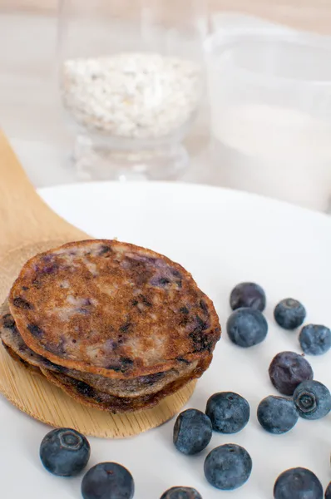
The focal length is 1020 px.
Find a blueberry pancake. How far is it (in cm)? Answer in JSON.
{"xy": [112, 311], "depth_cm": 32.9}
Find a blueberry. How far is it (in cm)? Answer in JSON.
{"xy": [65, 452], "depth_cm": 29.4}
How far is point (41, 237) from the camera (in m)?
0.391
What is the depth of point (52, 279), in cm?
34.0
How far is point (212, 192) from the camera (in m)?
0.434
